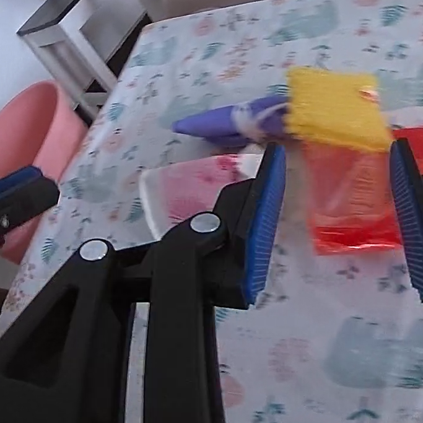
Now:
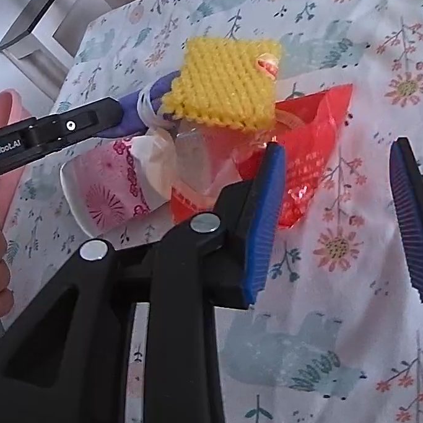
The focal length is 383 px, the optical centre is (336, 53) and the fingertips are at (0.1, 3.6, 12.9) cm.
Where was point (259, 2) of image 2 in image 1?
[346, 35]
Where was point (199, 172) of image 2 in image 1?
[298, 192]
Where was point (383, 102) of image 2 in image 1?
out of view
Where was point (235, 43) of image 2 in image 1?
[331, 73]
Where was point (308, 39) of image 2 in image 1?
[402, 77]
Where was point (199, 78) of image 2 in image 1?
[316, 103]
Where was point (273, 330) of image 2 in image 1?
[381, 337]
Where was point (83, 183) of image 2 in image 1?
[169, 194]
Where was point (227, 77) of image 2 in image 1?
[341, 105]
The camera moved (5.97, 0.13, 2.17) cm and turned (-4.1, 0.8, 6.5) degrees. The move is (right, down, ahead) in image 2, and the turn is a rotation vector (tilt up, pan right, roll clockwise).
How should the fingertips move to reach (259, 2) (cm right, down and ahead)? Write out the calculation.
In image 1: (346, 35)
Lens distortion: small
Corrected for the turn = (346, 35) rotated by (4.1, -0.8, -6.5) degrees = (337, 7)
Disparity in x = 337 - 259 = 78 px
Pixels from centre = 337 - 336 = 1 px
Depth = (focal length · move right - pixels from centre · move ahead) / disparity = (383 · 5.97 - 1 · 2.17) / 78 = (2286.51 - 2.17) / 78 = 2284.34 / 78 = 29.3 cm
Right of the camera ≈ -6.1 cm
Down from the camera ≈ -4.0 cm
Offset = (right, down, depth) - fingertips = (-6.1, -4.0, 29.3) - (0.1, 3.6, 12.9) = (-6.2, -7.6, 16.4) cm
Between the fingers? no
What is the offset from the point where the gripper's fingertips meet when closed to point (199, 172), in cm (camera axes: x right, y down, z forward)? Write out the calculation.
In image 1: (298, 192)
Lens distortion: too large to triangulate
Depth by eye ≈ 17.1 cm
Right of the camera ≈ -6.7 cm
Down from the camera ≈ 5.8 cm
Offset = (right, down, depth) - fingertips = (-6.7, 5.8, 17.1) - (0.1, 3.6, 12.9) = (-6.8, 2.2, 4.2) cm
Between the fingers? no
